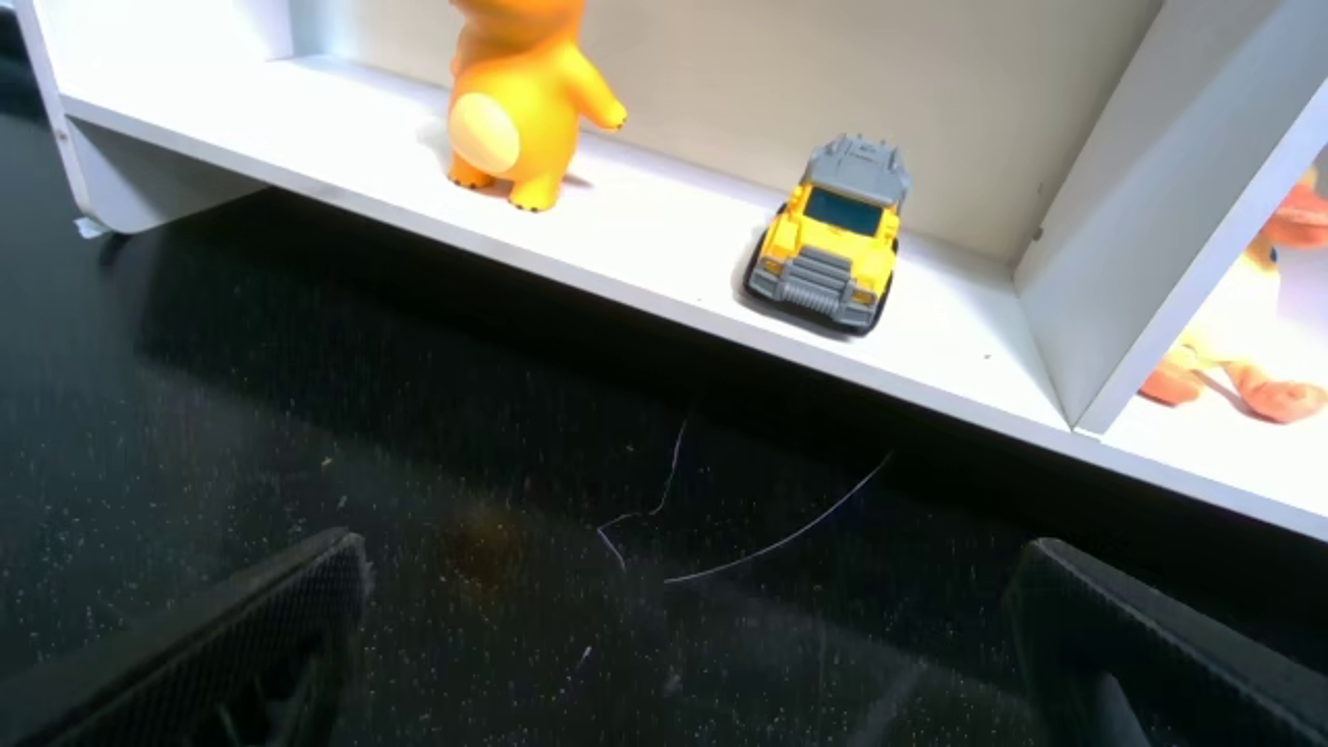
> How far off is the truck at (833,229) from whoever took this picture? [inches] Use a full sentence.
In this image, the depth of the truck at (833,229) is roughly 12 in.
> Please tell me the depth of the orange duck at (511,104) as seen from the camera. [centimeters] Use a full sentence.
The orange duck at (511,104) lies at roughly 31 cm from the camera.
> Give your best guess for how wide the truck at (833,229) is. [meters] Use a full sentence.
The physical width of the truck at (833,229) comes out to 0.05 m.
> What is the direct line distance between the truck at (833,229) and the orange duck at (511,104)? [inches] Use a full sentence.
The vector from the truck at (833,229) to the orange duck at (511,104) has a length of 6 in.
